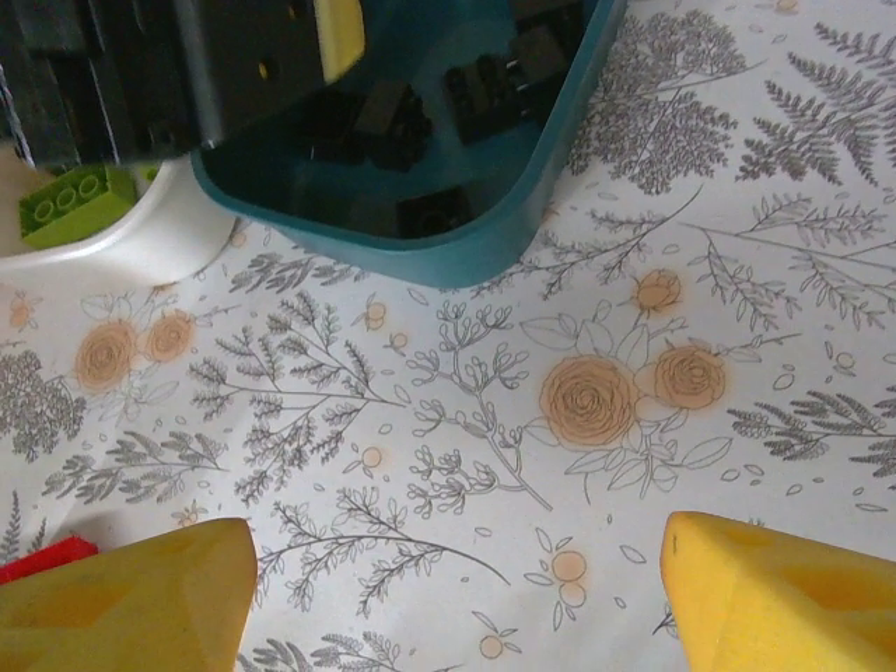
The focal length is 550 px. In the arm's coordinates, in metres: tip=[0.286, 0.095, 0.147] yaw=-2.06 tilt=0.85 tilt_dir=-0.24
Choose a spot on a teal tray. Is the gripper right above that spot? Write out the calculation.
Teal tray: at (333, 209)
Spot straight below the gripper: (549, 545)
Gap right in the image ≈ -0.098 m
Gap up in the image ≈ 0.167 m
Image right, in the arm's axes = (cos(yaw), sin(yaw)) = (cos(-2.06), sin(-2.06)) = (-0.470, -0.883)
Image up, in the arm's axes = (-sin(yaw), cos(yaw)) = (0.883, -0.470)
Move = gap right * image right + gap up * image up = -0.098 * (-0.470, -0.883) + 0.167 * (0.883, -0.470) = (0.194, 0.008) m
Goal = tip + move = (0.286, 0.095) + (0.194, 0.008) = (0.480, 0.103) m
Length of the move = sqrt(0.194^2 + 0.008^2) = 0.194 m
Lined up (within 0.02 m)? 0.194 >= 0.02, so no
